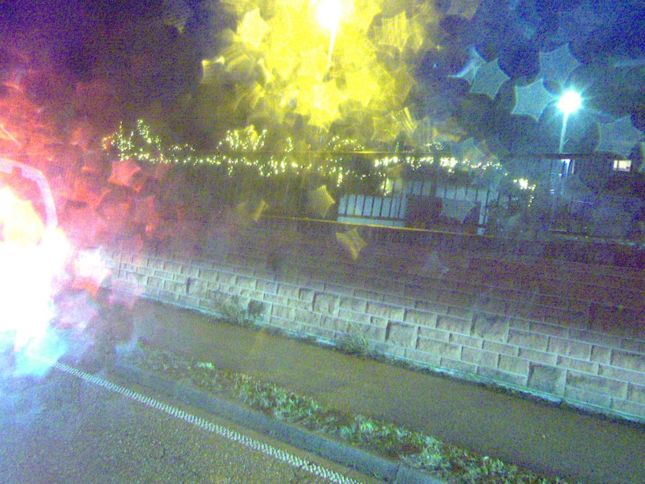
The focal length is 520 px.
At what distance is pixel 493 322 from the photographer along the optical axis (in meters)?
6.32

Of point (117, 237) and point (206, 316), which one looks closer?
point (206, 316)

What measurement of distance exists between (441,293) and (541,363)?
1.31 m

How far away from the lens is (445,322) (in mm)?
6570

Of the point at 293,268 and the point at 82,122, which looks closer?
the point at 293,268

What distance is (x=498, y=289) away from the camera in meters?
6.36

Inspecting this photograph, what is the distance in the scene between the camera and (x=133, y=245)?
9.20m

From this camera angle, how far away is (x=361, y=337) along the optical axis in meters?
7.02

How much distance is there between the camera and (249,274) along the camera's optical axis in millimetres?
7967

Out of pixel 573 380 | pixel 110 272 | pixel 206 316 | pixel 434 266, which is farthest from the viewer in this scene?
pixel 110 272

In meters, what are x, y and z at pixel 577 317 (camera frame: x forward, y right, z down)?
(5.97, 2.78, 0.80)

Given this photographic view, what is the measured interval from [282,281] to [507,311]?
3091 mm

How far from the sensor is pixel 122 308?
9.05m

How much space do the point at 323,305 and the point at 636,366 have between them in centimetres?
365

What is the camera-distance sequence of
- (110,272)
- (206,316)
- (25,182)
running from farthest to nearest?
(110,272)
(206,316)
(25,182)

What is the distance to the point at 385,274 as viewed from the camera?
700 centimetres

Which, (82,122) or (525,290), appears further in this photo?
(82,122)

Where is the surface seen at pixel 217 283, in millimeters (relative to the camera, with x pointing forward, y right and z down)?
(8231, -1706, 654)

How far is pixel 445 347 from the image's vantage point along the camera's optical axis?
21.5 feet

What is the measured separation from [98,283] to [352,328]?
5.23 metres

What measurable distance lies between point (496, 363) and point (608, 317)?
1.26 meters

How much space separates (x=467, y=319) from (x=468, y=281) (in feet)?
1.44

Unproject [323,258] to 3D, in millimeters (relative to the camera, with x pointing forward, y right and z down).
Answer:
(7429, 1, 231)
